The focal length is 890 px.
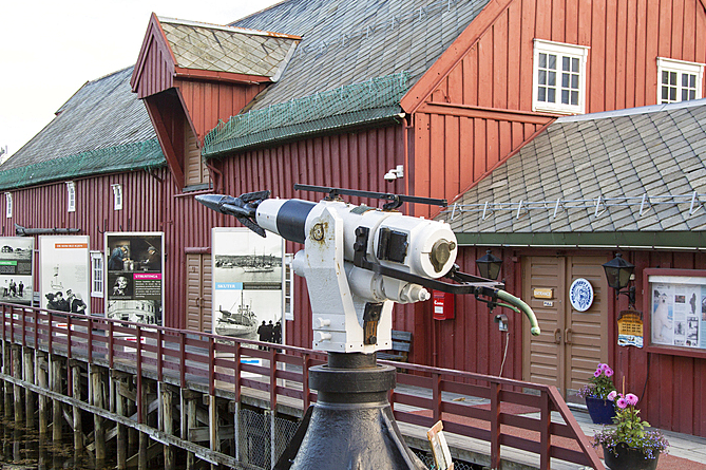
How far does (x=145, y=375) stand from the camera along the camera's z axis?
15.7 metres

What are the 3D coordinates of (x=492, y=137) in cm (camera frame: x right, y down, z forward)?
(236, -164, 1520)

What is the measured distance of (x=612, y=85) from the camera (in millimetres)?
16829

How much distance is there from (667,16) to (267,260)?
31.4 ft

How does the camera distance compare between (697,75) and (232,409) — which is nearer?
(232,409)

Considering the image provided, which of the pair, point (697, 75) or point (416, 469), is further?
point (697, 75)

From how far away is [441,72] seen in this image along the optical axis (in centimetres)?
1449

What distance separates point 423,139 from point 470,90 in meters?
1.36

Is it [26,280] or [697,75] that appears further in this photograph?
[26,280]

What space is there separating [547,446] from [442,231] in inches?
189

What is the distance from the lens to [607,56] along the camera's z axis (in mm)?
16713

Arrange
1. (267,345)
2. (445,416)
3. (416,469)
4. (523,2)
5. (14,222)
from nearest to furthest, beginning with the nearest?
1. (416,469)
2. (445,416)
3. (267,345)
4. (523,2)
5. (14,222)

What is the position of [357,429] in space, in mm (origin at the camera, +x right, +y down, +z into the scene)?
(19, 868, 3950)

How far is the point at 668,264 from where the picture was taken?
10782 mm

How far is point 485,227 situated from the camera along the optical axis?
13032 mm

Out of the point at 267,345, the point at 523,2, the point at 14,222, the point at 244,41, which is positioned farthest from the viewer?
the point at 14,222

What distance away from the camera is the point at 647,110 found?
14.3 metres

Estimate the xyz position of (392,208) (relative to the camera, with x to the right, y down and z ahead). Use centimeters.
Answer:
(18, -12, 420)

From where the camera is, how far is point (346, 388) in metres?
3.98

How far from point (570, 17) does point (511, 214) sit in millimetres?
5052

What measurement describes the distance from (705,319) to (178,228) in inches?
570

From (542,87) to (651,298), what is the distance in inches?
243

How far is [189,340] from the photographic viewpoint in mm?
19467
